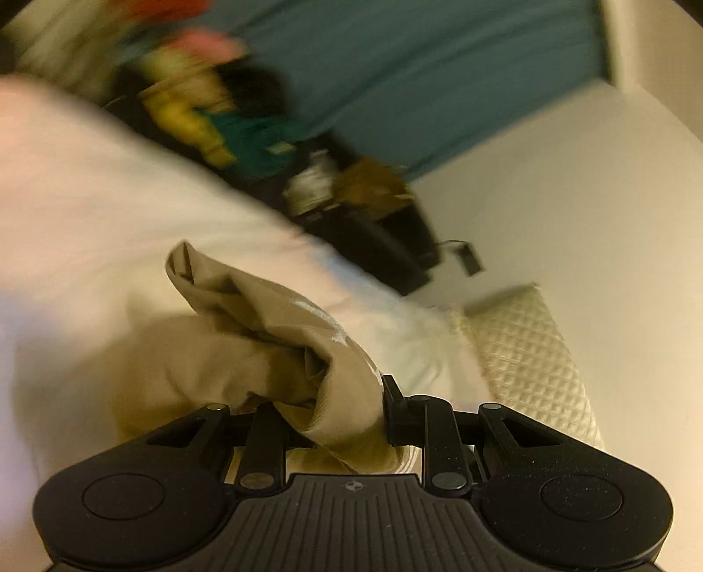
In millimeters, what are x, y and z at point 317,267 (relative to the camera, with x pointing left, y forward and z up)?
(75, 671, 77)

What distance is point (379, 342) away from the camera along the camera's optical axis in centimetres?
72.9

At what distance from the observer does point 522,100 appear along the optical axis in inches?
57.25

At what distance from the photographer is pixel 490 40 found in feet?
3.634

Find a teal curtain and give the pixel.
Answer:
[418, 66]

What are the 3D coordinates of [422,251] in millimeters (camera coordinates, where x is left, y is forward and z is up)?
(-345, 1645, 274)

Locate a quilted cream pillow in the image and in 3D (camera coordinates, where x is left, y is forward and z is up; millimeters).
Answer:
[527,352], at (-710, 1208, -193)

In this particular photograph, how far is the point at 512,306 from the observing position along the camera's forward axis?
1.310m

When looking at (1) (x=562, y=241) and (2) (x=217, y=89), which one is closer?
(2) (x=217, y=89)

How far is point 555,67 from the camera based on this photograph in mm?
1233

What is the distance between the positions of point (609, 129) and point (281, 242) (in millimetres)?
1901

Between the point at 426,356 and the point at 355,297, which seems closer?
the point at 355,297

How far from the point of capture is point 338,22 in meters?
0.958

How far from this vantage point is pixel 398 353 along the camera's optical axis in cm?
76.8

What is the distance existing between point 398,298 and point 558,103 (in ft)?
5.519

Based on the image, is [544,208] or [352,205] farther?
[544,208]

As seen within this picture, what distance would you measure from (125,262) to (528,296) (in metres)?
1.404

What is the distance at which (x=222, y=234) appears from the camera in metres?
0.477

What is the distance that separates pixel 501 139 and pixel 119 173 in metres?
1.937
